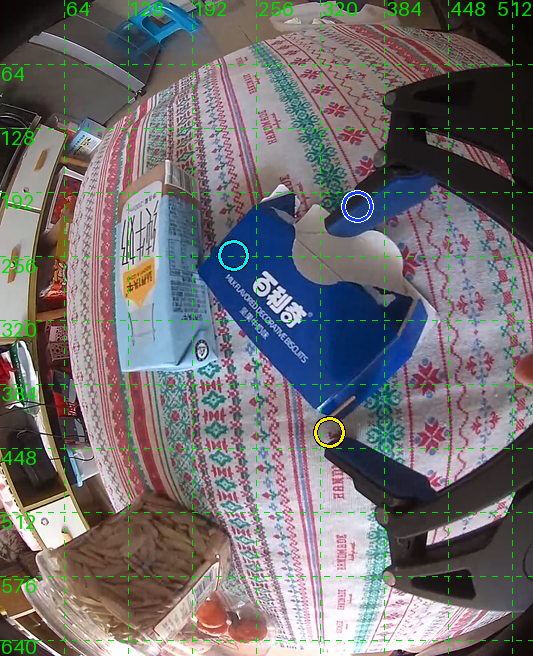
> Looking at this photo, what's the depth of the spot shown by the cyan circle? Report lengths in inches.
About 4.4 in from the camera.
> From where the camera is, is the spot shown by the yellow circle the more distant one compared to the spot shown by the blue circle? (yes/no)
yes
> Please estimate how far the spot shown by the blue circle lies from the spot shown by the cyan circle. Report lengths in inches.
I get 2.3 in.
